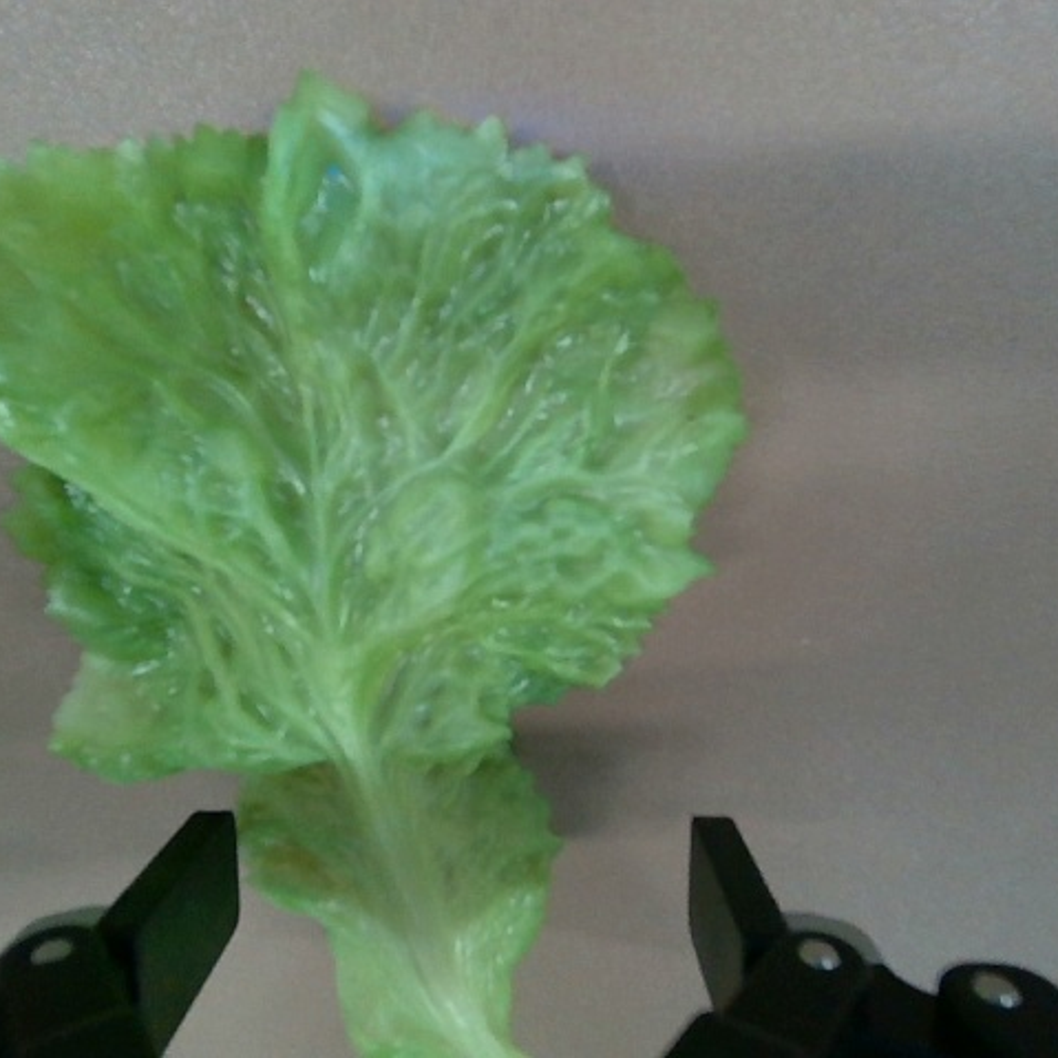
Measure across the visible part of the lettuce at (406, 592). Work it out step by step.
Physical size ≈ 14.0 cm
Opposite edges: (253, 136), (525, 946)
Size in pixels = √((525 − 253)² + (946 − 136)²) = 854 px
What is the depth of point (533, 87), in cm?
12.0
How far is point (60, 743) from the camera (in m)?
0.143
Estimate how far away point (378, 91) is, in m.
0.119
